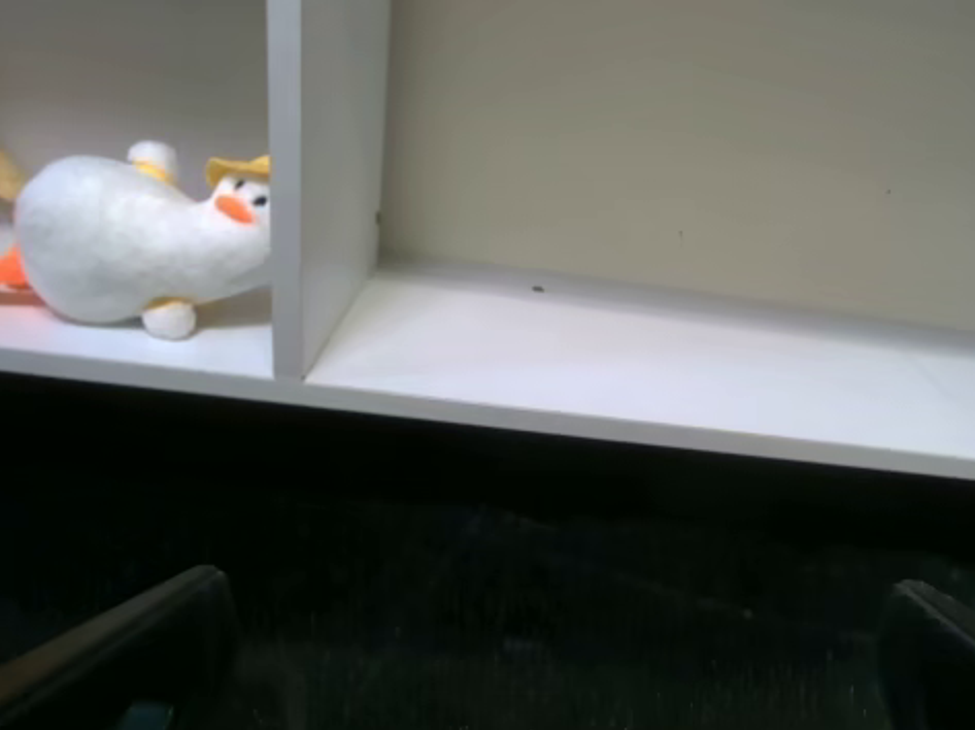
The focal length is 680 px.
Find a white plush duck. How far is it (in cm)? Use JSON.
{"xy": [137, 250], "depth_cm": 31.7}
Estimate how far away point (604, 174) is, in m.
0.51
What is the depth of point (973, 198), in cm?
52.3
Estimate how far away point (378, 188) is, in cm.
48.1
